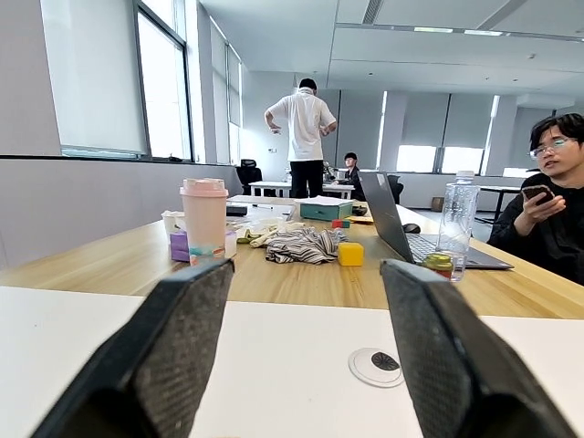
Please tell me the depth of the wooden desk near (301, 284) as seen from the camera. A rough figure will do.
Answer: The wooden desk near (301, 284) sits about 20 inches away.
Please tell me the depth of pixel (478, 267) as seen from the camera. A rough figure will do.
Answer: Pixel (478, 267) sits about 25 inches away.
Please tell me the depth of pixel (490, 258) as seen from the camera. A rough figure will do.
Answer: Pixel (490, 258) sits about 27 inches away.
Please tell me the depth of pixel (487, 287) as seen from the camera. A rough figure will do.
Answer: Pixel (487, 287) sits about 21 inches away.
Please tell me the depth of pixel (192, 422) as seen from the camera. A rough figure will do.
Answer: Pixel (192, 422) sits about 3 inches away.
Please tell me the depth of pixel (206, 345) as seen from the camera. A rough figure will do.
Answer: Pixel (206, 345) sits about 3 inches away.
